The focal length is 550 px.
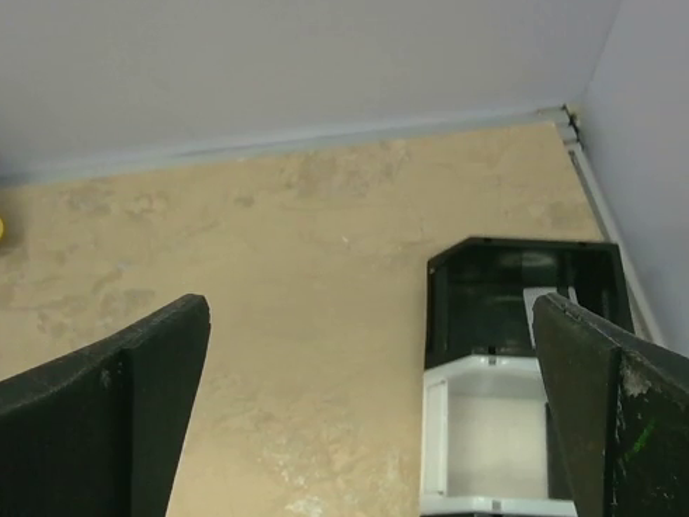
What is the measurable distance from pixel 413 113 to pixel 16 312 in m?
0.52

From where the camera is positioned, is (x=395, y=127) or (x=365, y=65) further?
(x=395, y=127)

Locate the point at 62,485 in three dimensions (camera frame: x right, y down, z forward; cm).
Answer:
(-4.1, 3.3, 8.3)

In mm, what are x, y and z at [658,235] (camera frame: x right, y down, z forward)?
(328, -24, 554)

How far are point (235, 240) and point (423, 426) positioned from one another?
302 mm

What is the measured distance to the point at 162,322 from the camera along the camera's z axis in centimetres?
12.2

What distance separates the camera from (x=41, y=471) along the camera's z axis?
0.256ft

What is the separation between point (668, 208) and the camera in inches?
20.89

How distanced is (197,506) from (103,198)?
0.39 m

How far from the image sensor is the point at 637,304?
0.58m

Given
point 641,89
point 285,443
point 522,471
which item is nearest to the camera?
point 522,471

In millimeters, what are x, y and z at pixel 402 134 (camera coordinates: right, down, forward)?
(75, -161, 708)

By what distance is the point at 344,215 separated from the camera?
0.65 meters

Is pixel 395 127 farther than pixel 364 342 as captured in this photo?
Yes

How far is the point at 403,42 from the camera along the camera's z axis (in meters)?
0.62

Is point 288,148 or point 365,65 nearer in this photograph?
point 365,65

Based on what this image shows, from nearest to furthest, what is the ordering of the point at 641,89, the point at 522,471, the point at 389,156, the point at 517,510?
the point at 517,510 < the point at 522,471 < the point at 641,89 < the point at 389,156

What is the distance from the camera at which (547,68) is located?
0.66 meters

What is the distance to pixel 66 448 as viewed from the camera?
0.276 feet

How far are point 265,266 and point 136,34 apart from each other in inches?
11.03

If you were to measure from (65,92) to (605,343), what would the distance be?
0.68m

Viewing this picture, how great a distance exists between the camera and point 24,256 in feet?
2.15

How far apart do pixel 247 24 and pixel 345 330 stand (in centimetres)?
33.9
